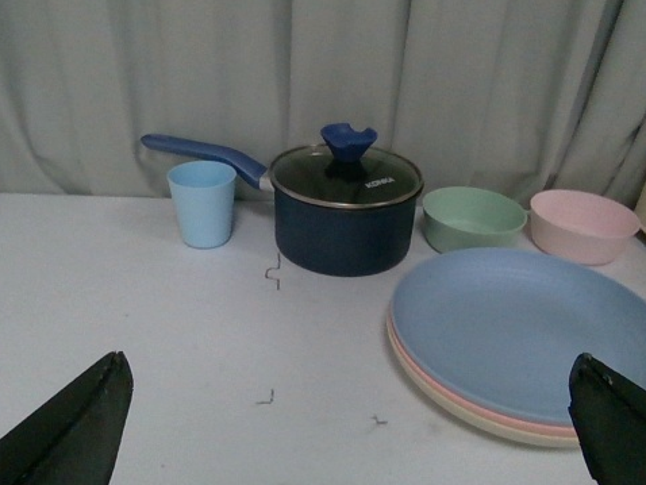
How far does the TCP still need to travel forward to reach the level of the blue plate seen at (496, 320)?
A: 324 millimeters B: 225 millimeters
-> A
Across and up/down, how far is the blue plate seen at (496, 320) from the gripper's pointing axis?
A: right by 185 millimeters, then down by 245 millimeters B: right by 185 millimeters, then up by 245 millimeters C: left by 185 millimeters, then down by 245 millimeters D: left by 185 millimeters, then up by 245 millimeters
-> A
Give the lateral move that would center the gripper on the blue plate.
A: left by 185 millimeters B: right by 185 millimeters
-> B
